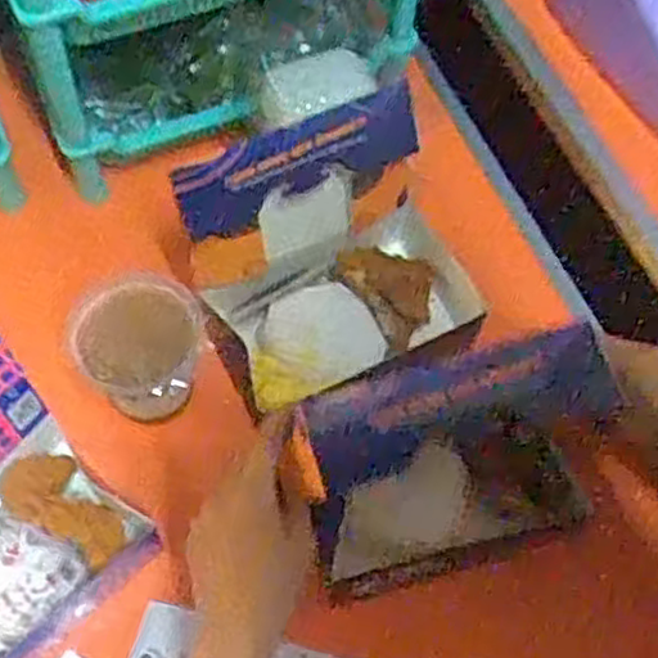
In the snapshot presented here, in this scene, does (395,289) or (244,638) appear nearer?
(244,638)

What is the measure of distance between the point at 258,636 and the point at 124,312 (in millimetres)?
234

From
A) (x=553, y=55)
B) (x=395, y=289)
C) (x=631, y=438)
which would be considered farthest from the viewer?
(x=553, y=55)

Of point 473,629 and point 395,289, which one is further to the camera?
point 395,289

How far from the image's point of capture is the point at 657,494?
572mm

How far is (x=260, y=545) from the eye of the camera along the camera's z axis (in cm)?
59.7

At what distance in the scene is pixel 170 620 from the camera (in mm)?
583

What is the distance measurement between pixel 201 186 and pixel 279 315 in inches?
4.28

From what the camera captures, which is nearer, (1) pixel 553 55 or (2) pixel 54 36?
(2) pixel 54 36

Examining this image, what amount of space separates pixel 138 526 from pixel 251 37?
15.22 inches

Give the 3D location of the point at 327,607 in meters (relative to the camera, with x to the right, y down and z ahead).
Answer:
(-0.001, 0.182, 0.592)

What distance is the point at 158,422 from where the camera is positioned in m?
0.630

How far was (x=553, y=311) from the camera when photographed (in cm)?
70.0

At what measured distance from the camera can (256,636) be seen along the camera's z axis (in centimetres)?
58.3

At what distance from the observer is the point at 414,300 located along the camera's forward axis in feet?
2.303

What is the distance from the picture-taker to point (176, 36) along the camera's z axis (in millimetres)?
684

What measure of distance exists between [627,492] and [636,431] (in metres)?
0.041

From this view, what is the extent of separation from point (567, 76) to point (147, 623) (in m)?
0.543

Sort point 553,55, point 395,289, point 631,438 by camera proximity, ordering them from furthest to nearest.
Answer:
1. point 553,55
2. point 395,289
3. point 631,438

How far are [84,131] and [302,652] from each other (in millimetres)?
429

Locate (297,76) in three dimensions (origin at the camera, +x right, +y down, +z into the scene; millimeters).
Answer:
(-27, -212, 770)

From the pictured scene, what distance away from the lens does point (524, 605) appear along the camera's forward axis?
594mm

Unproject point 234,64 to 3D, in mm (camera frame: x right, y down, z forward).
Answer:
(-79, -219, 757)
